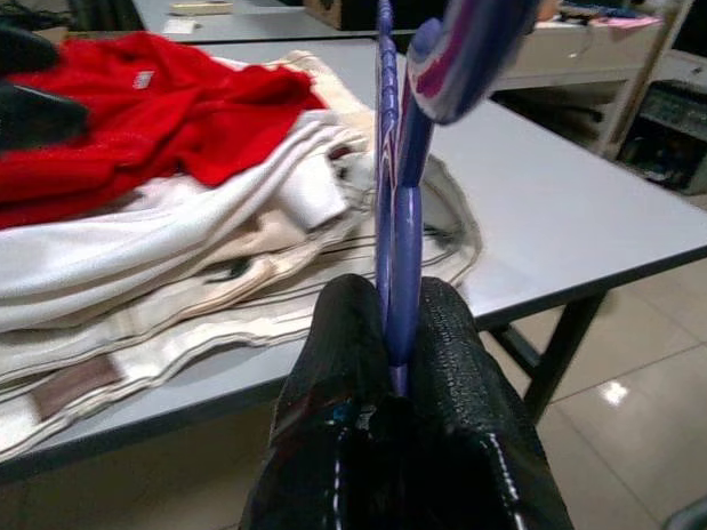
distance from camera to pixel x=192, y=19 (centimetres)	91.9
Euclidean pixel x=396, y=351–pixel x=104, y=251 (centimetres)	19.0
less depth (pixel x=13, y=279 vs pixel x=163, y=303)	pixel x=13, y=279
